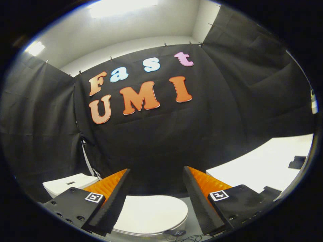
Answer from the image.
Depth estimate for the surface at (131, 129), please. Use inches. The depth is 40.2 in.
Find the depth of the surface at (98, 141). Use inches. Around 42.7 in.
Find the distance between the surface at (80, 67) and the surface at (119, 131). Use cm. My estimate is 141.8 cm.
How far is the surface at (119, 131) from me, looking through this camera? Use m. About 1.039 m.
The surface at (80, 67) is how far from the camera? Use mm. Its depth is about 1155 mm.
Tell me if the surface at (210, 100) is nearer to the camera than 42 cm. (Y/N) N.
